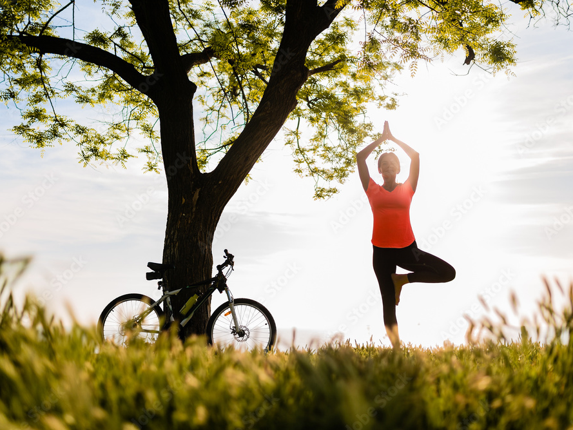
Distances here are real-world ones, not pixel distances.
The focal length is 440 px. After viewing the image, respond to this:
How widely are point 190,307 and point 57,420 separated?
460cm

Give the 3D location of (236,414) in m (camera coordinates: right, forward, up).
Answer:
(-0.25, 2.24, -1.02)

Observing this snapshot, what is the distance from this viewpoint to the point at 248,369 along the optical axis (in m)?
2.56

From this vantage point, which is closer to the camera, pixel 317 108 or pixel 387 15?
pixel 387 15

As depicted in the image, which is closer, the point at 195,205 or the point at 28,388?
the point at 28,388

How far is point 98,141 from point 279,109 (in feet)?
23.0

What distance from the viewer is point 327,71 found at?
1069 centimetres

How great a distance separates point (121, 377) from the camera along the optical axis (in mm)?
2658

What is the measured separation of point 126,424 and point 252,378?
69cm

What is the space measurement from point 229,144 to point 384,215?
609 centimetres

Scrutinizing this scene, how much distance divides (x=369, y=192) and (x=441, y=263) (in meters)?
1.37

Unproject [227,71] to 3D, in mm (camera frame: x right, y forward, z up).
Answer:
(-1345, 9933, 3268)

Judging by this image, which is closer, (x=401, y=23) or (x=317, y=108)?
(x=401, y=23)

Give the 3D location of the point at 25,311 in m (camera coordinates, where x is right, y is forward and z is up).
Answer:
(-1.96, 3.31, -0.72)

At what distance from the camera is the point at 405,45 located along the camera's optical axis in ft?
25.2

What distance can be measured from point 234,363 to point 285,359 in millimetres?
1564

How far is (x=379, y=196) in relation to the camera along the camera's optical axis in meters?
6.00

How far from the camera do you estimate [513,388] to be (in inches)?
107

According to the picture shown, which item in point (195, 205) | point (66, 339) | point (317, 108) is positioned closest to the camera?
point (66, 339)

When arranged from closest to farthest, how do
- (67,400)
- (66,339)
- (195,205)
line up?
(67,400), (66,339), (195,205)

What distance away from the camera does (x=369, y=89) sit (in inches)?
446

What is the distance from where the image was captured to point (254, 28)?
8.88 metres

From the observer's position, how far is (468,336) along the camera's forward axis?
3.43 m
